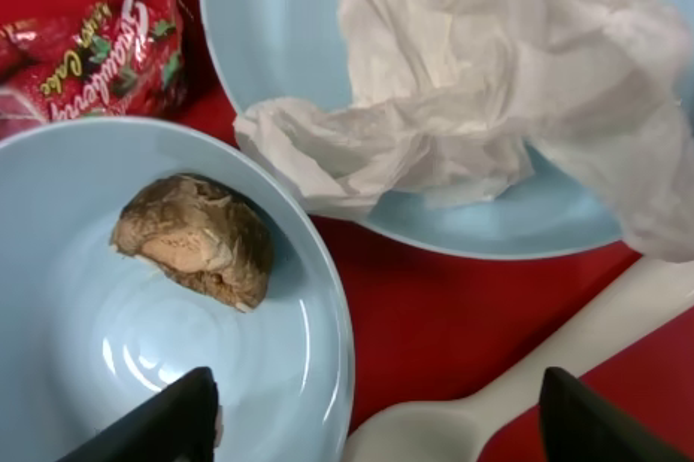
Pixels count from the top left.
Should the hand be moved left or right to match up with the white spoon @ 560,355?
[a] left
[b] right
[b]
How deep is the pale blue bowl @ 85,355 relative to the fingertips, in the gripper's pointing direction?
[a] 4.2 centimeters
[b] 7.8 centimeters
[a]
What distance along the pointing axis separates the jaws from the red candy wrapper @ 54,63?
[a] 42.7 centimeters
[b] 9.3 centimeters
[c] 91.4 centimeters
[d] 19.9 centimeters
[b]
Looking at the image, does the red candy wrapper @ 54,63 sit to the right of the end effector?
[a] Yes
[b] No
[b]
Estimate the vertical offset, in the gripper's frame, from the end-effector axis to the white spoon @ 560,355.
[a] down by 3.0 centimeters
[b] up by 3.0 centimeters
[a]
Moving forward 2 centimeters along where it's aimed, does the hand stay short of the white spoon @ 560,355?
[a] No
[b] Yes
[b]
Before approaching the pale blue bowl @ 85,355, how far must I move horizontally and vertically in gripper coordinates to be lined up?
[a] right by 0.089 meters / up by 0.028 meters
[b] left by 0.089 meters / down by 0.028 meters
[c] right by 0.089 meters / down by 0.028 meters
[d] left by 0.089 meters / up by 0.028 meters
[b]
